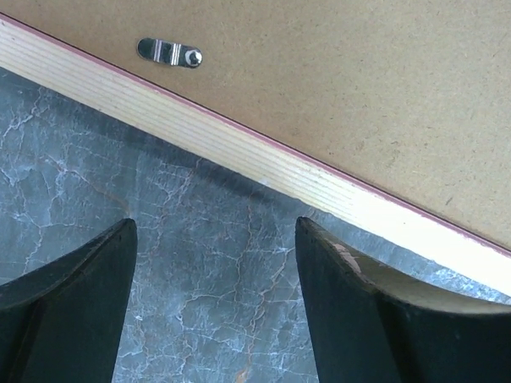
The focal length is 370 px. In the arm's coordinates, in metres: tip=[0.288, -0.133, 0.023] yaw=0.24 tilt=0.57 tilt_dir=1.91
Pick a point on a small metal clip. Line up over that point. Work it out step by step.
Small metal clip: at (164, 52)
Spot straight below the gripper: (216, 212)
Offset right in the image ~ -0.018 m
Offset up in the image ~ 0.067 m
Image right, in the arm's axes = (cos(yaw), sin(yaw)) = (cos(0.24), sin(0.24)) = (0.971, 0.238)
Image up, in the arm's axes = (-sin(yaw), cos(yaw)) = (-0.238, 0.971)
Move = offset right * image right + offset up * image up = -0.018 * (0.971, 0.238) + 0.067 * (-0.238, 0.971) = (-0.033, 0.061) m
New position = tip + move = (0.288, -0.133) + (-0.033, 0.061) = (0.255, -0.072) m
Length of the move = sqrt((-0.033)**2 + 0.061**2) = 0.069 m
Lined up before moving (within 0.02 m)? 0.069 >= 0.02, so no
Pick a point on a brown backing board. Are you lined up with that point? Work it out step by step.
Brown backing board: at (401, 74)
Spot straight below the gripper: (216, 212)
Offset right in the image ~ 0.068 m
Offset up in the image ~ 0.060 m
Image right, in the arm's axes = (cos(yaw), sin(yaw)) = (cos(0.24), sin(0.24)) = (0.971, 0.238)
Image up, in the arm's axes = (-sin(yaw), cos(yaw)) = (-0.238, 0.971)
Move = offset right * image right + offset up * image up = 0.068 * (0.971, 0.238) + 0.060 * (-0.238, 0.971) = (0.052, 0.074) m
New position = tip + move = (0.288, -0.133) + (0.052, 0.074) = (0.340, -0.059) m
Length of the move = sqrt(0.052**2 + 0.074**2) = 0.090 m
Lined up (within 0.02 m)? 0.090 >= 0.02, so no
